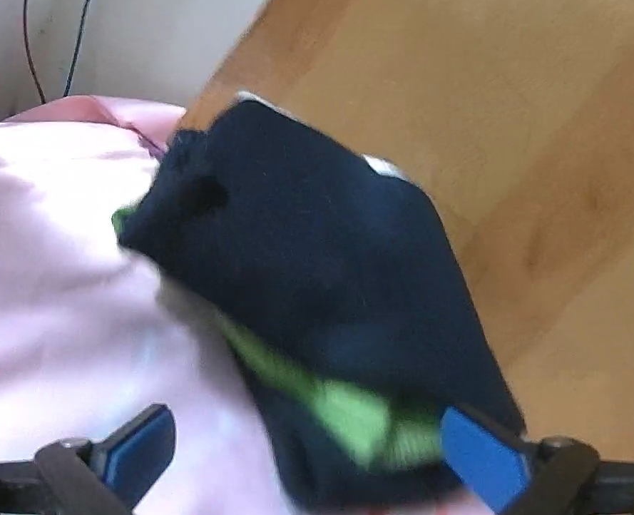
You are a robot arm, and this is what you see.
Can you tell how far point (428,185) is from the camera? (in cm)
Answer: 38.8 centimetres
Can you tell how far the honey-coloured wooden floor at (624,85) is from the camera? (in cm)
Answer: 31.4 centimetres
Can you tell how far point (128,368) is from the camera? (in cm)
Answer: 22.8 centimetres
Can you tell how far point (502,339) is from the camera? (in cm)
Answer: 39.8 centimetres
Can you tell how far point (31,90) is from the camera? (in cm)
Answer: 43.8 centimetres
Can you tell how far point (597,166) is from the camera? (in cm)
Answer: 33.9 centimetres
